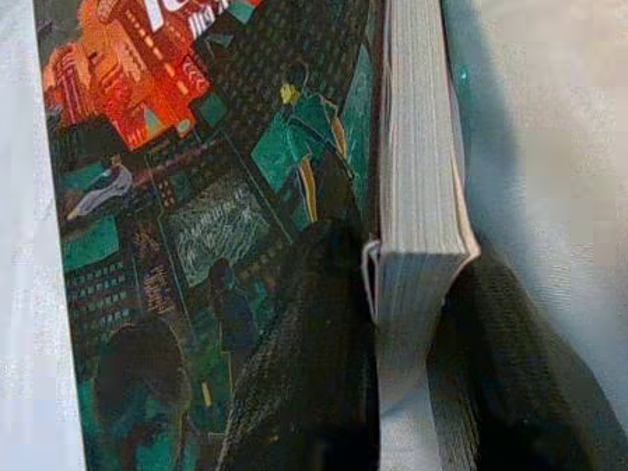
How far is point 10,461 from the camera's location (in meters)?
0.176

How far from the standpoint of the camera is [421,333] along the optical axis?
0.273 feet

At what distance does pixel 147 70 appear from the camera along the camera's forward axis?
0.169 m

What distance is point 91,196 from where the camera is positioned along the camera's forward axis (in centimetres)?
17.7

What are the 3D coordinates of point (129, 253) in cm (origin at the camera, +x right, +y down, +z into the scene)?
(-5.1, 0.5, 16.1)

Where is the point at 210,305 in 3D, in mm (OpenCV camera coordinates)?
(-24, 16, 137)

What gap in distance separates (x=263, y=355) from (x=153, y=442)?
0.309 ft

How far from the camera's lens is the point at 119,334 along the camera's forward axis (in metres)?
0.157

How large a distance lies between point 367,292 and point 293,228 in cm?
5.1

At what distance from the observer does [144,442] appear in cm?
15.0

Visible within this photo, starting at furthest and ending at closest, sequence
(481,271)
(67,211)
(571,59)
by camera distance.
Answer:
(67,211) > (571,59) > (481,271)

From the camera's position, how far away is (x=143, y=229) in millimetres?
157

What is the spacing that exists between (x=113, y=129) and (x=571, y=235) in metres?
0.134

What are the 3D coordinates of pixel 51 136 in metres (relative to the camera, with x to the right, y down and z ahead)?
(-0.092, -0.035, 0.201)

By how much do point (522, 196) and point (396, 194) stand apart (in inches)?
1.23

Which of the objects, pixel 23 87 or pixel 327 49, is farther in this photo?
pixel 23 87

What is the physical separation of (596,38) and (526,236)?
3.9 cm

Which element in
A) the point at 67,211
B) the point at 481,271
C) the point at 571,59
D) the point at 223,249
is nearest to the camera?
the point at 481,271

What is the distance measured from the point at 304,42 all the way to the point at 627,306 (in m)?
0.082

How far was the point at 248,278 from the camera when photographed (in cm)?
13.1

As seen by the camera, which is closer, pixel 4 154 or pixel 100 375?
pixel 100 375

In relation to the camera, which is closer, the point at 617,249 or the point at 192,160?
the point at 617,249

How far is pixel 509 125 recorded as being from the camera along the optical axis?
0.104m
